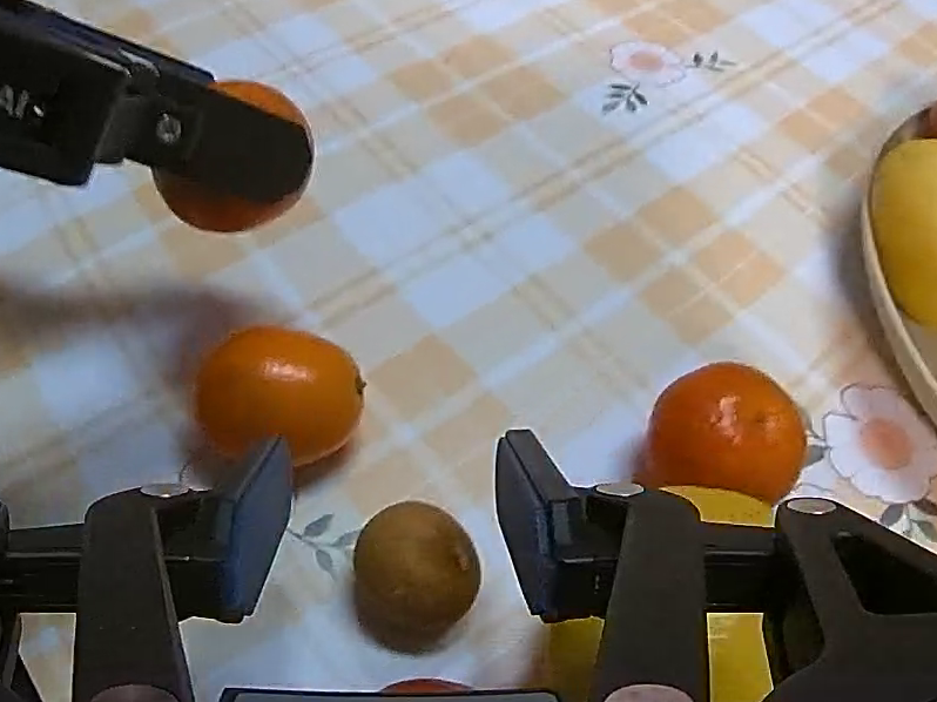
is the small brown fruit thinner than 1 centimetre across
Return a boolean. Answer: False
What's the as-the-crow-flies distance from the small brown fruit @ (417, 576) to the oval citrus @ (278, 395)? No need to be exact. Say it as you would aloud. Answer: Five centimetres
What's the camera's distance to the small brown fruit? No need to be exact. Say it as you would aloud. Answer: Seventeen centimetres
